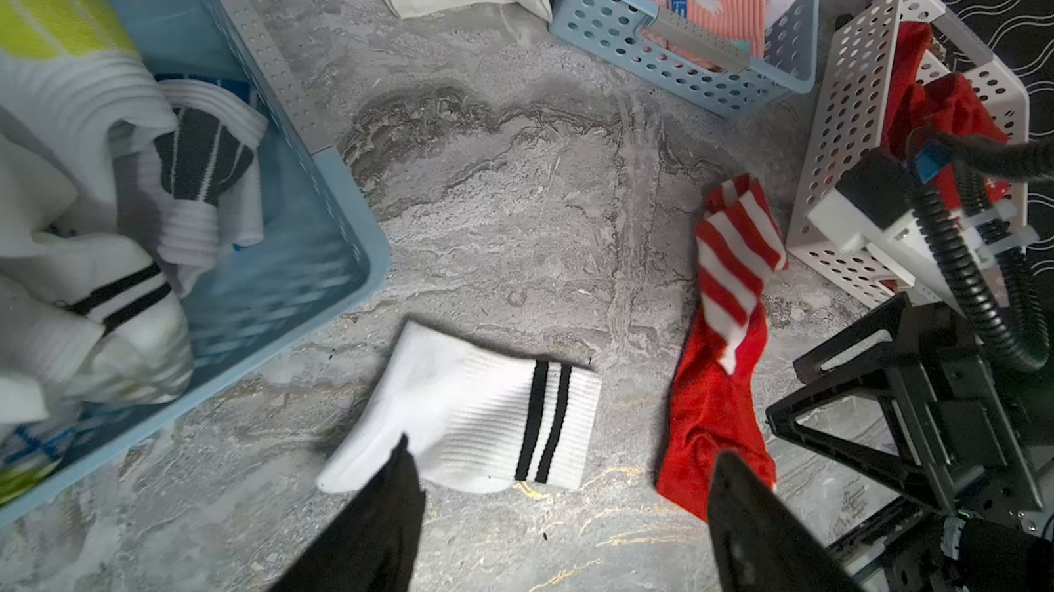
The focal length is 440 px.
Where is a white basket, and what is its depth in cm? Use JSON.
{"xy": [846, 135], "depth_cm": 40.3}
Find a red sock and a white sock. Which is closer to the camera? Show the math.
Red sock: at (715, 425), depth ≈ 33.3 cm
White sock: at (474, 403), depth ≈ 27.8 cm
Comparison: 27.8 < 33.3
Closer: white sock
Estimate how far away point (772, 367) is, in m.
0.383
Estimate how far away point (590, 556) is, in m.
0.296
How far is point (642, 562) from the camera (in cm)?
30.9
